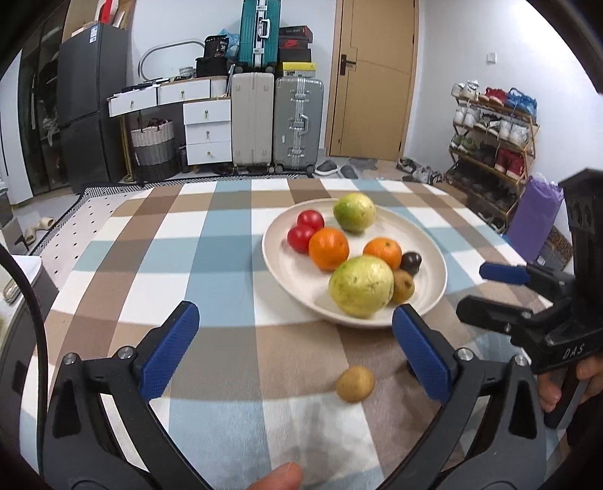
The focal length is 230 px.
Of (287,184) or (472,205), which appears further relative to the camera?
(472,205)

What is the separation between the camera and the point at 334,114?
216.4 cm

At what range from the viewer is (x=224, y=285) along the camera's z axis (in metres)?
0.242

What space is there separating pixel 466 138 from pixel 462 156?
0.542 ft

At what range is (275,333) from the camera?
0.198m

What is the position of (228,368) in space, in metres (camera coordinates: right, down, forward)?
(-0.056, 0.110, 0.164)

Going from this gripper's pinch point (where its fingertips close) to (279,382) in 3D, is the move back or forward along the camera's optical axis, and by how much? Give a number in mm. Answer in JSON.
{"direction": "forward", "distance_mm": 29}

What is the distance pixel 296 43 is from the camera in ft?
4.677

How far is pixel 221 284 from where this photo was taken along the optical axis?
24.3 centimetres

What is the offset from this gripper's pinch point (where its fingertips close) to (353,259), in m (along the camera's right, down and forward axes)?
(0.052, -0.014, 0.071)

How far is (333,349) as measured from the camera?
0.187 metres

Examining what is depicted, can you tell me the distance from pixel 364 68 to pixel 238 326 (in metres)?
2.604

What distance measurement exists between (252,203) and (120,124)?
6.875 feet

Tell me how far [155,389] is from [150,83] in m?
2.342

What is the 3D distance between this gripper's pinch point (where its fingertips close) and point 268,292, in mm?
114

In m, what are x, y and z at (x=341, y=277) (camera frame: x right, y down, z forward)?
(0.040, 0.035, 0.194)

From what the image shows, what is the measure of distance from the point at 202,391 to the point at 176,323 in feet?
0.354

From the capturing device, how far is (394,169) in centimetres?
236.0

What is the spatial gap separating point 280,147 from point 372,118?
4.017 ft

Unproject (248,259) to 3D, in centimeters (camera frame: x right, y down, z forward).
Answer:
(-5.7, 2.8, 28.0)

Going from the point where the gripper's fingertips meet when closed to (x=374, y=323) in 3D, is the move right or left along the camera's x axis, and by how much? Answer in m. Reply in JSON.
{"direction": "right", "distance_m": 0.067}

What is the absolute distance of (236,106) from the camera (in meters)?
1.539

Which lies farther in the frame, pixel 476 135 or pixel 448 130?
pixel 448 130

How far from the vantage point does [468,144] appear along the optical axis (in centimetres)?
138.9

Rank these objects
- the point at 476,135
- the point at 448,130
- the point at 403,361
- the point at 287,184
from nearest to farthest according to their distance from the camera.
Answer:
the point at 403,361
the point at 287,184
the point at 476,135
the point at 448,130

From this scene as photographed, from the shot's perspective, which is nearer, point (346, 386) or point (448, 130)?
point (346, 386)

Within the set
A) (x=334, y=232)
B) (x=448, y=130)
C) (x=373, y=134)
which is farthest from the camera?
(x=373, y=134)
